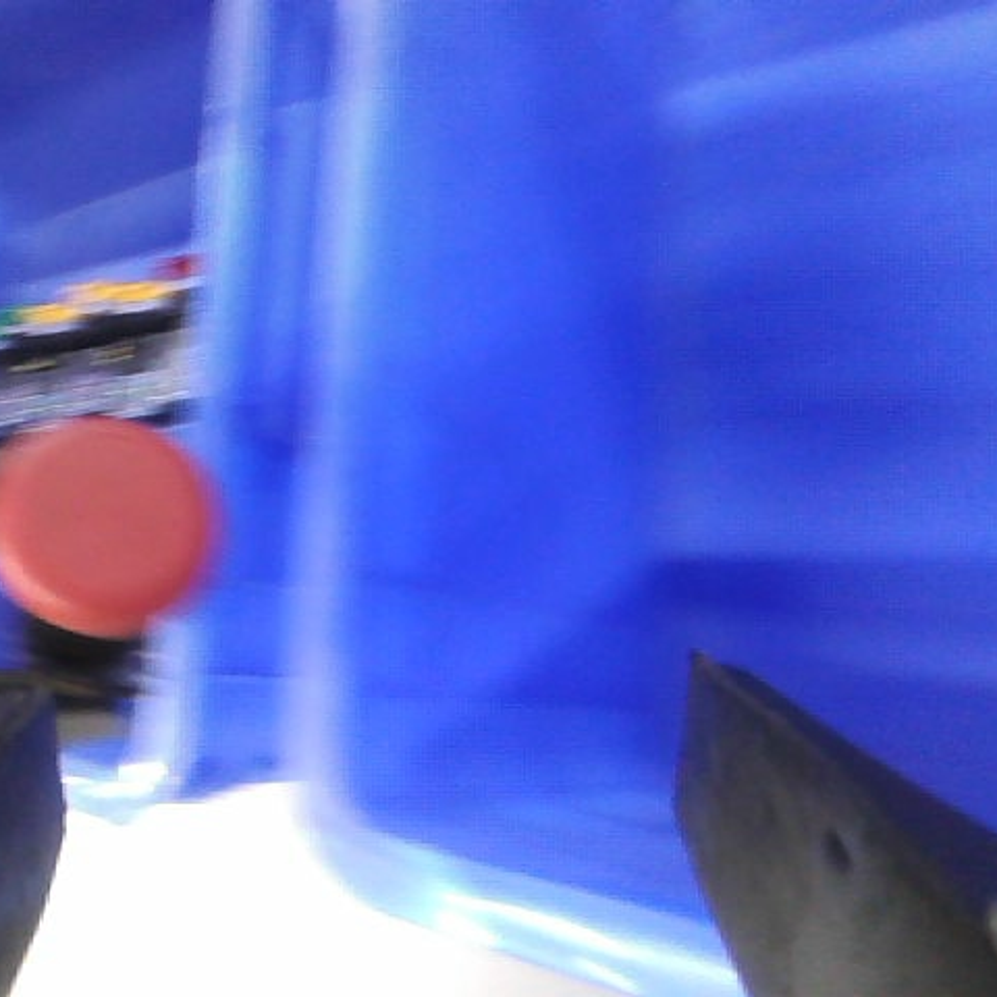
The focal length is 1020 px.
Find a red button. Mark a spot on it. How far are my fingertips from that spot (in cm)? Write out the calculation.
Where the fingertips would meet: at (374, 755), depth ≈ 11.7 cm
Red button: at (94, 514), depth ≈ 16.9 cm
Ahead = object depth − fingertip depth = 16.9 − 11.7 = 5.2 cm
Right of the fingertips ≈ -4.5 cm
Down from the fingertips ≈ -2.5 cm
Total distance = √(ahead² + right² + down²) = √(5.2² + (-4.5)² + (-2.5)²) = 7.3 cm
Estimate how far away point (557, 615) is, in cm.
28.7
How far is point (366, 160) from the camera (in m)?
0.24
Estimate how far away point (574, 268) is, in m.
0.30
